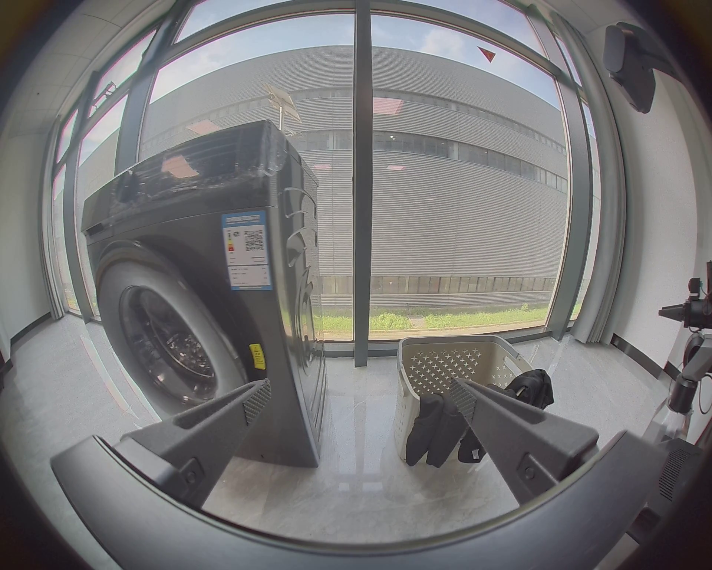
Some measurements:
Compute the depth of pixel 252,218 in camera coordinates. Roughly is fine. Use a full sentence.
Pixel 252,218 lies at roughly 23 cm from the camera.
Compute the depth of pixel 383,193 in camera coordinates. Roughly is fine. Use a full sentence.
Pixel 383,193 lies at roughly 83 cm from the camera.
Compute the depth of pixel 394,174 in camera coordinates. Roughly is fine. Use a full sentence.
Pixel 394,174 lies at roughly 80 cm from the camera.
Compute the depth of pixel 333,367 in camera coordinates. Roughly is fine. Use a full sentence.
Pixel 333,367 lies at roughly 93 cm from the camera.
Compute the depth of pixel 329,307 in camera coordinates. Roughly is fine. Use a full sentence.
Pixel 329,307 lies at roughly 97 cm from the camera.
